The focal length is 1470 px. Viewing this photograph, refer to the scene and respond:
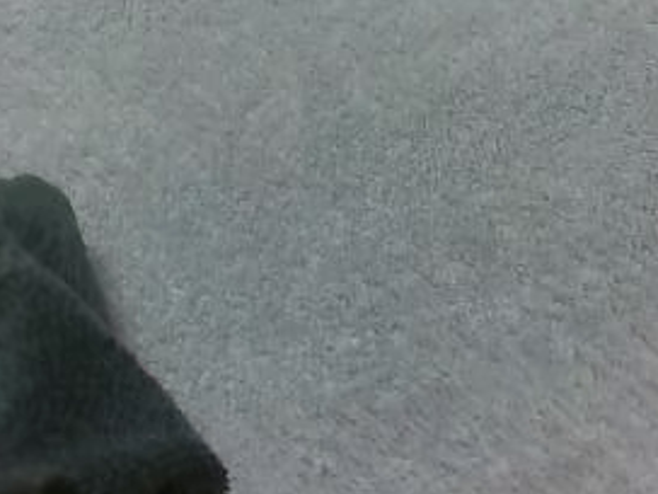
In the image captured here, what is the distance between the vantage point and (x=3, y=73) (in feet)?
1.60

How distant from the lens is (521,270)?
40.6 cm

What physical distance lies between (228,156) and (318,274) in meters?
0.06

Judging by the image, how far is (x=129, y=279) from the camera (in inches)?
16.65

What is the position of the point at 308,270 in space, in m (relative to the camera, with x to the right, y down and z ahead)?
(-0.006, 0.006, 0.417)

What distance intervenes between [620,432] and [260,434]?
0.302 feet

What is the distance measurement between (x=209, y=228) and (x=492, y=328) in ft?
0.30

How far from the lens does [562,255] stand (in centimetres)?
40.7

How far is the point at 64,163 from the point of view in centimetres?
45.7

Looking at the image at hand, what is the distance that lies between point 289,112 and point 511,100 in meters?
0.07

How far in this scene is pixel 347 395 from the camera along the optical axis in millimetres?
387

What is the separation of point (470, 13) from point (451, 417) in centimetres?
15.7

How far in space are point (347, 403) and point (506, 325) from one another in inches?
1.89

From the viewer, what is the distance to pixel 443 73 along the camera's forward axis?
1.514 feet

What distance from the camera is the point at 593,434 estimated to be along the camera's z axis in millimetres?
368

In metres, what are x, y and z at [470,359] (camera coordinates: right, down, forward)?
(0.037, 0.030, 0.388)

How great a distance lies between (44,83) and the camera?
483 millimetres

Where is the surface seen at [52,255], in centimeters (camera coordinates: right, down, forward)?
(-7.1, 0.2, 38.6)
